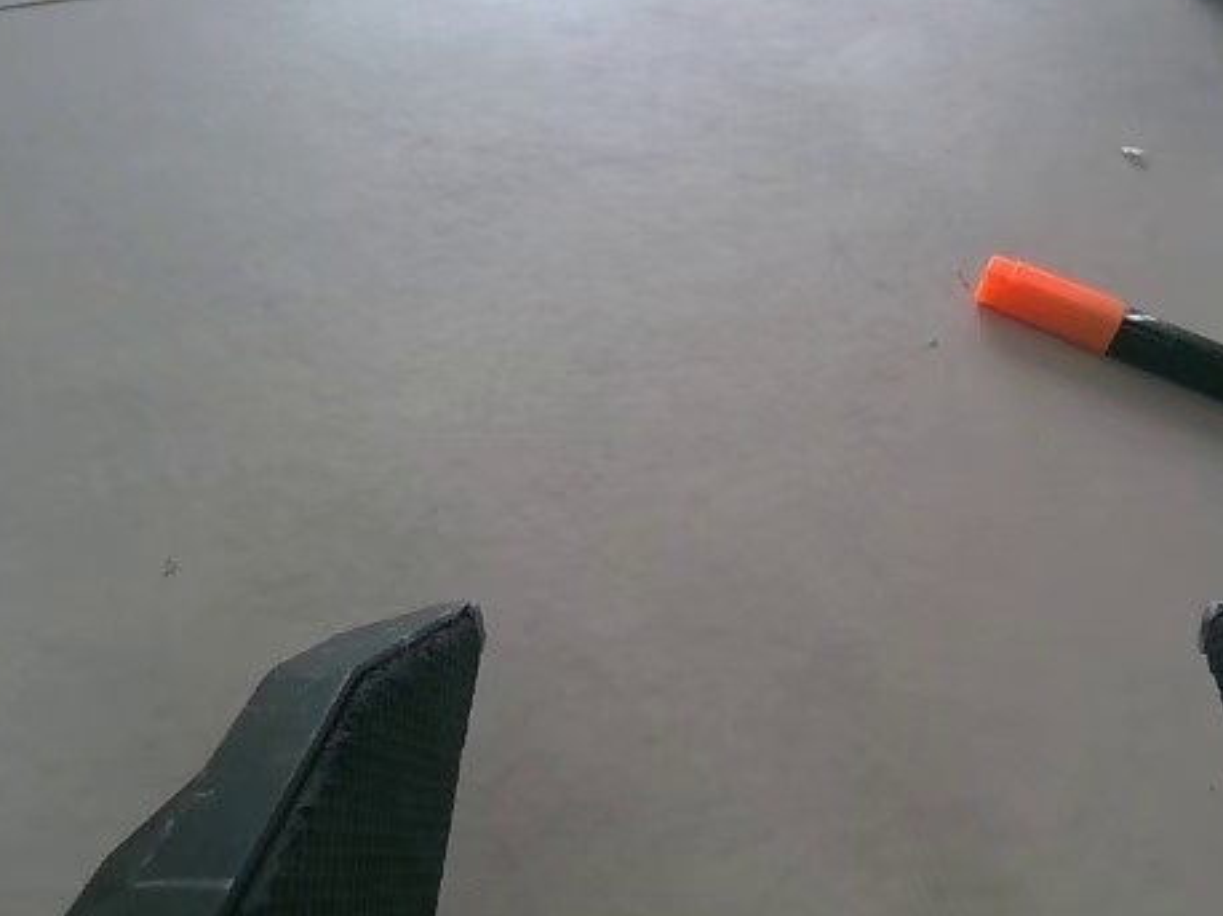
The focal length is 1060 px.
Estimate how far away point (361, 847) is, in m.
0.071
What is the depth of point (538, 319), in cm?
20.8
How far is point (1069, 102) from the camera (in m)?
0.302
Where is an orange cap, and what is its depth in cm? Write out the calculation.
Pixel: (1032, 295)
Endpoints: (986, 274), (1116, 330)
Span in the image = √((1116 - 986)² + (330 - 274)²) = 142 px
Physical span ≈ 3.1 cm
Distance from the camera = focal length × physical span / span in the image = 1060 × 3.1 / 142 = 23.1 cm
